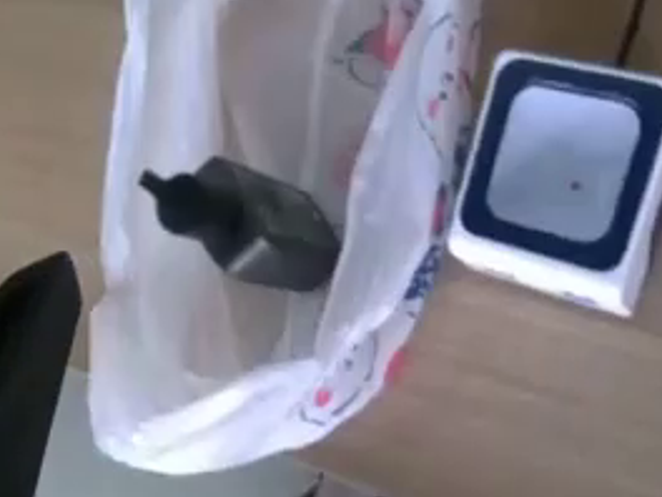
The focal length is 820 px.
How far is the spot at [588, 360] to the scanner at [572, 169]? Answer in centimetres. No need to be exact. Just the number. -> 11
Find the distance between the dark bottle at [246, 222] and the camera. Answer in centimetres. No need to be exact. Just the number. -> 44
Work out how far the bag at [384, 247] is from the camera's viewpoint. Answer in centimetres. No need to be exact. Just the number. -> 42
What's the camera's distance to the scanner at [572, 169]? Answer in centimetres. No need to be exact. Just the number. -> 39
